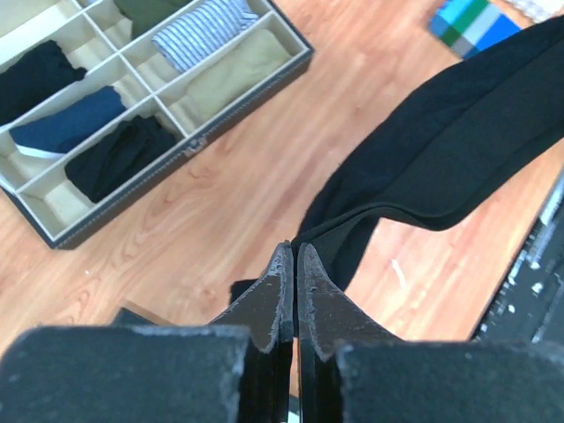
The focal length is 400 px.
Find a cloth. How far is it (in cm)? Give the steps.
Pixel: (206, 27)
Opposite edges: (192, 10), (218, 47)
Apparent size = sqrt((218 - 192)^2 + (47 - 10)^2) = 45 px
Physical size ≈ 4.5 cm
Depth = focal length * physical size / apparent size = 400 * 4.5 / 45 = 40.0 cm
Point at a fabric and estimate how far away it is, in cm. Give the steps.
Pixel: (4, 98)
Opposite edges: (6, 69), (31, 108)
Apparent size = sqrt((31 - 6)^2 + (108 - 69)^2) = 46 px
Physical size ≈ 4.5 cm
Depth = focal length * physical size / apparent size = 400 * 4.5 / 46 = 39.1 cm
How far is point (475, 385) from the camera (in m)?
0.03
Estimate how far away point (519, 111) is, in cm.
19.2
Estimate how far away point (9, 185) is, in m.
0.38
